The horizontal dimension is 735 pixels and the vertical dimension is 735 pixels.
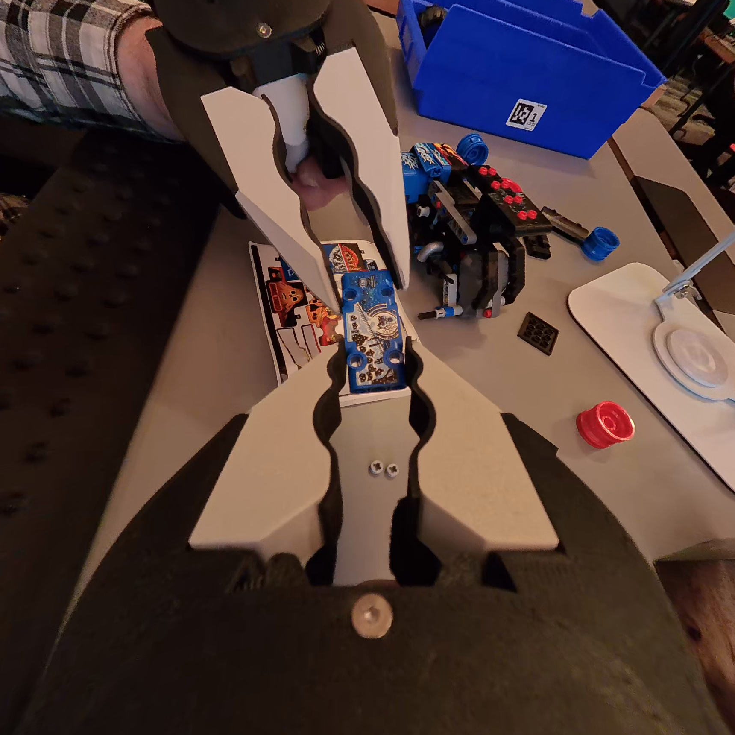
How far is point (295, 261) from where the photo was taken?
0.497 feet

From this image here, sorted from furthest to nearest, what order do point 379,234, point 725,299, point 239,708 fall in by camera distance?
point 725,299 > point 379,234 > point 239,708

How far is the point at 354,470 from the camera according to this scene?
20.2 cm

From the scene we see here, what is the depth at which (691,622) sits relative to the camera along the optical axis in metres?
0.190

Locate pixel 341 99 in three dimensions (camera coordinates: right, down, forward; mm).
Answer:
(-11, -114, 151)

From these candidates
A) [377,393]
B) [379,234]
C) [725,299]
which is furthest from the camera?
[725,299]

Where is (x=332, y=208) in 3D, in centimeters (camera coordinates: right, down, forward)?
(-3.0, -14.2, 31.2)

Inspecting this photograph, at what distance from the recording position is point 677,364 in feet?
1.002

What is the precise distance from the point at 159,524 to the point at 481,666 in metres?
0.059

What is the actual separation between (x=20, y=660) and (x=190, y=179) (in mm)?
283

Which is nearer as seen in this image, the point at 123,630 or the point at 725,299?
the point at 123,630

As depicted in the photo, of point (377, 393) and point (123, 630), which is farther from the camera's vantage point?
point (377, 393)

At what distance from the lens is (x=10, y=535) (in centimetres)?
13.9

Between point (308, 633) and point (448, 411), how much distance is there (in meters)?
0.061

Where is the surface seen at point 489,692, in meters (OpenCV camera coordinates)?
(0.015, 0.040, 0.041)

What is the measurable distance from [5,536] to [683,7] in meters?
3.094

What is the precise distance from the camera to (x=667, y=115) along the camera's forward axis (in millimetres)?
2755

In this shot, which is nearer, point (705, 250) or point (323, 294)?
point (323, 294)

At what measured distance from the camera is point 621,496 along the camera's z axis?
23.3 cm

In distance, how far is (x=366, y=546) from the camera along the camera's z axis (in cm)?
18.3

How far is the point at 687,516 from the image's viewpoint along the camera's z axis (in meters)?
0.237

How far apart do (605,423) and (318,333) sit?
0.218 meters
